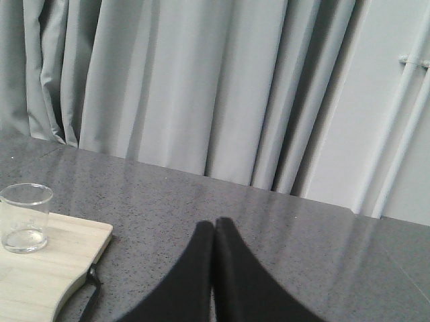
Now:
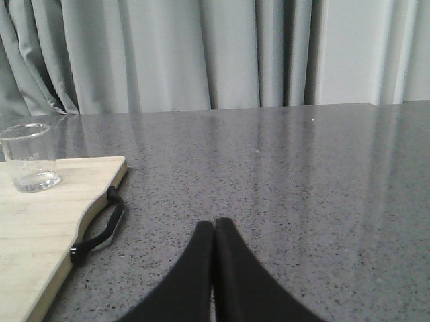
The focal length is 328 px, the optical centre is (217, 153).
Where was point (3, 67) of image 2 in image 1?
[18, 86]
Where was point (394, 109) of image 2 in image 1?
[370, 223]
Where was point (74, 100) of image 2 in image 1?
[77, 134]
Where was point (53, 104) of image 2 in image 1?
[55, 133]
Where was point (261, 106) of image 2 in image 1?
[250, 185]
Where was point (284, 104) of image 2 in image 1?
[272, 189]
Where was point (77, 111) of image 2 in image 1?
[76, 144]
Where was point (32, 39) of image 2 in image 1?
[55, 70]
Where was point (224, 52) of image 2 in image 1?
[230, 128]
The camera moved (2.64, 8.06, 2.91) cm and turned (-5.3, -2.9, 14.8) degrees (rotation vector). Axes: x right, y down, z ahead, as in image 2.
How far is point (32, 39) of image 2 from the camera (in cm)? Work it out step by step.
Same point in image 1: (55, 70)
Lens distortion: small
With the camera's turn undone = (55, 70) rotated by (5.3, 2.9, -14.8) degrees = (52, 82)
Parallax in y = 82 − 39 = 43 px
Pixels from centre = 82 − 153 = -71 px
Depth = (focal length × move down − pixels from centre × move ahead) ÷ parallax = (328 × 8.06 − (-71) × 2.91) ÷ 43 = (2643.68 − (-206.61)) ÷ 43 = 2850.29 ÷ 43 = 66.3 cm
